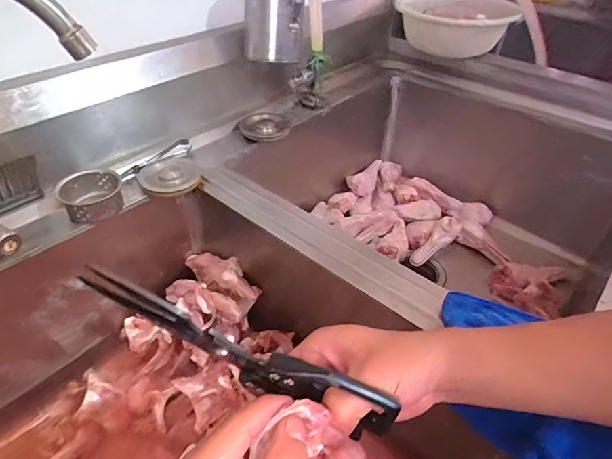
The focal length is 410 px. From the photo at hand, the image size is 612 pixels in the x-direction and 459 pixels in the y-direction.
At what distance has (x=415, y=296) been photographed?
1.377 ft

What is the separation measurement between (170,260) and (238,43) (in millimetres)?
363

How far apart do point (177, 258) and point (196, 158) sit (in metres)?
0.165

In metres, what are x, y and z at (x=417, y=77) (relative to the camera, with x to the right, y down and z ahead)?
(0.244, -0.333, 0.895)

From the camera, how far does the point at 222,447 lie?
213mm

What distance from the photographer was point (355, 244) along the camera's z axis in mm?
481

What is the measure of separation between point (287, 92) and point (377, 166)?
33.9 cm

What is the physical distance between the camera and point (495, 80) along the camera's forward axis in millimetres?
842

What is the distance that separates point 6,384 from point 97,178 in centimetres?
31.7

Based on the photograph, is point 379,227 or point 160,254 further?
point 379,227

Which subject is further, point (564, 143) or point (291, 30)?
point (564, 143)

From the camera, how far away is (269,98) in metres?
0.751

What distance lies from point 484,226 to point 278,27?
594 mm

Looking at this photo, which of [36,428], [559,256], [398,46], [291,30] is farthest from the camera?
[398,46]

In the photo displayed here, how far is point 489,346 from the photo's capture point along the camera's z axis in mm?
306

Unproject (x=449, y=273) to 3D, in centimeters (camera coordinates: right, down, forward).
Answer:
(28.7, 8.9, 82.3)

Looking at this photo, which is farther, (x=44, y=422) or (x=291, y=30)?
(x=291, y=30)

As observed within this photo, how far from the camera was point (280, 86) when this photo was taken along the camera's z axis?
2.513 ft

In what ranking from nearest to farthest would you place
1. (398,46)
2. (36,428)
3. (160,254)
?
(36,428), (160,254), (398,46)

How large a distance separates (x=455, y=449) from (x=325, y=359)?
30.8cm

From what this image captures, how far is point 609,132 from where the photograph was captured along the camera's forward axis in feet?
2.355

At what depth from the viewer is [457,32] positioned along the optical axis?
805mm

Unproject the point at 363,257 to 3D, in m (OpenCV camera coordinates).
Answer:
(0.065, 0.032, 0.466)
